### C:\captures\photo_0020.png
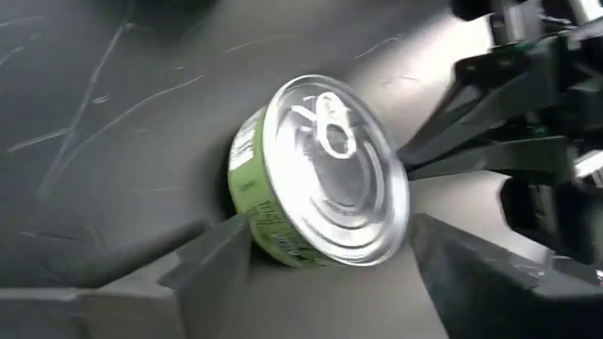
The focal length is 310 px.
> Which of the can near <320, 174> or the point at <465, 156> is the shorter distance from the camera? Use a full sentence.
When the can near <320, 174> and the point at <465, 156> are compared by distance to the camera, the closer is the can near <320, 174>.
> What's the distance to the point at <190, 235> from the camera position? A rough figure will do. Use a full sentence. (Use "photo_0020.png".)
The distance between the camera and the point at <190, 235> comes out to 12 cm.
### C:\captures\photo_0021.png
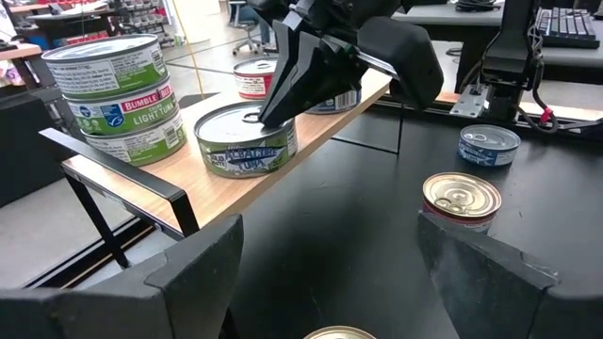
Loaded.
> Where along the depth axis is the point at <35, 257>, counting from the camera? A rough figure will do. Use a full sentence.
The point at <35, 257> sits 145 cm from the camera.
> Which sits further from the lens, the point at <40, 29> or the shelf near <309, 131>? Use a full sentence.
Comparing the shelf near <309, 131> with the point at <40, 29>, the object at greater depth is the point at <40, 29>.
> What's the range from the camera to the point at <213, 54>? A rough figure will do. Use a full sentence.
Looking through the camera, the point at <213, 54> is about 417 cm away.
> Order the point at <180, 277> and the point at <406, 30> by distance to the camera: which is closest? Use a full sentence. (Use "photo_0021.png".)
Comparing the point at <180, 277> with the point at <406, 30>, the nearer to the camera is the point at <180, 277>.
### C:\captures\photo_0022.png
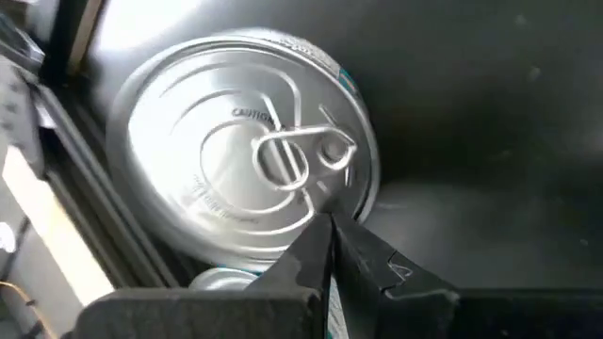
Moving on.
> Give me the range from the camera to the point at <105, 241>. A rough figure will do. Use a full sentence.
The z-distance from the camera to the point at <105, 241> is 22 cm.
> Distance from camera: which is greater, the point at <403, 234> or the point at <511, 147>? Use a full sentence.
Depth comparison of the point at <403, 234> and the point at <511, 147>: the farther is the point at <403, 234>.
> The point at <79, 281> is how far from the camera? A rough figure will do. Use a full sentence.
The depth at the point at <79, 281> is 27 cm.
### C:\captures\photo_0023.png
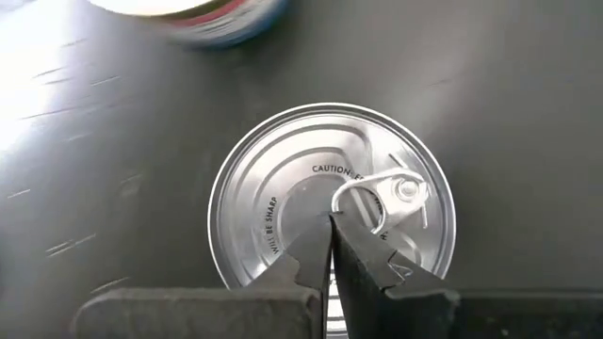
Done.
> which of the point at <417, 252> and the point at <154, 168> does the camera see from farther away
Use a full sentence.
Out of the point at <417, 252> and the point at <154, 168>, the one further from the camera is the point at <154, 168>.
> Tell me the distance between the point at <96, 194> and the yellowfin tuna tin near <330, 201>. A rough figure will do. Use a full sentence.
The real-world distance between the point at <96, 194> and the yellowfin tuna tin near <330, 201> is approximately 12 cm.
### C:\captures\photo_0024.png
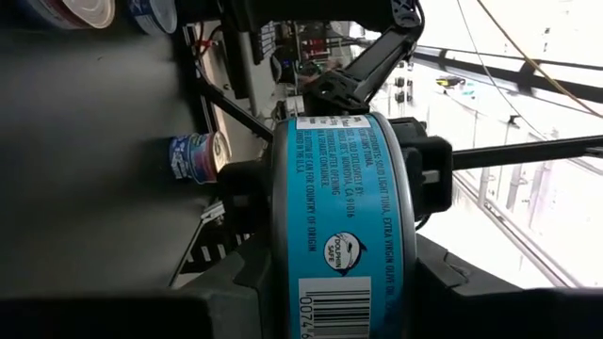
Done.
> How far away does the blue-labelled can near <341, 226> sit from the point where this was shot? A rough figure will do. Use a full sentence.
The distance between the camera and the blue-labelled can near <341, 226> comes out to 7 cm.
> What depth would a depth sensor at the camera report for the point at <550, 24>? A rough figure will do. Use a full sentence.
Seen from the camera, the point at <550, 24> lies at a depth of 249 cm.
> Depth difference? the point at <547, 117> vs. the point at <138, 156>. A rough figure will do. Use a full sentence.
Measured from the camera, the point at <547, 117> sits behind the point at <138, 156> by 203 cm.
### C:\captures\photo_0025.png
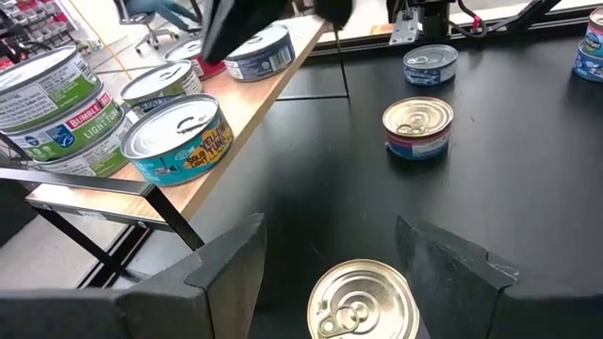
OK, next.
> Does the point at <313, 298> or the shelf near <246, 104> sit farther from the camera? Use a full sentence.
Comparing the shelf near <246, 104> and the point at <313, 298>, the more distant object is the shelf near <246, 104>.
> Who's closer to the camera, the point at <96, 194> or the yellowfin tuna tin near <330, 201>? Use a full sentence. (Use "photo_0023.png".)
Of the point at <96, 194> and the yellowfin tuna tin near <330, 201>, the camera is closer to the yellowfin tuna tin near <330, 201>.
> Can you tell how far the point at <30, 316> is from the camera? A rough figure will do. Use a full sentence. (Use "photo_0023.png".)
The distance between the camera and the point at <30, 316> comes out to 16 cm.
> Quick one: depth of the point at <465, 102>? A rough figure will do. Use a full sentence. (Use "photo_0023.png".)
The point at <465, 102> lies at roughly 13 cm from the camera.
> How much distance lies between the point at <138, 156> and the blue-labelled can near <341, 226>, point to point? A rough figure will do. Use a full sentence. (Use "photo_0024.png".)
The Euclidean distance from the point at <138, 156> to the blue-labelled can near <341, 226> measures 40 cm.
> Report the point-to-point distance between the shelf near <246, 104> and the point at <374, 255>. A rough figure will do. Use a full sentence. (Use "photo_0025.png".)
The direct distance between the shelf near <246, 104> and the point at <374, 255> works out to 20 cm.
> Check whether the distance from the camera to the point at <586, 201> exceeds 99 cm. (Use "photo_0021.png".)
Nope.
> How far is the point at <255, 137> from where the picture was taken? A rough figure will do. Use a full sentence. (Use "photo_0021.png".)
Relative to the camera, the point at <255, 137> sits at a depth of 23 cm.
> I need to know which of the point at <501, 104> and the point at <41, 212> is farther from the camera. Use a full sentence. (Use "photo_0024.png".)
Of the pair the point at <501, 104> and the point at <41, 212>, the one farther out is the point at <501, 104>.
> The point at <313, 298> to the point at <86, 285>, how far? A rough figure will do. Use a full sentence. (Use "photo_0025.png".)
In the real scene, the point at <313, 298> and the point at <86, 285> are separated by 30 cm, point to point.
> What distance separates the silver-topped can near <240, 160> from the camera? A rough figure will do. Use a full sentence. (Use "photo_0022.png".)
Along the camera's viewing axis, the silver-topped can near <240, 160> is 12 cm out.
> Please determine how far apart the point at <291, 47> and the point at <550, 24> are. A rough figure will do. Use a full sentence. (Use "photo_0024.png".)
The estimated distance from the point at <550, 24> to the point at <291, 47> is 245 cm.
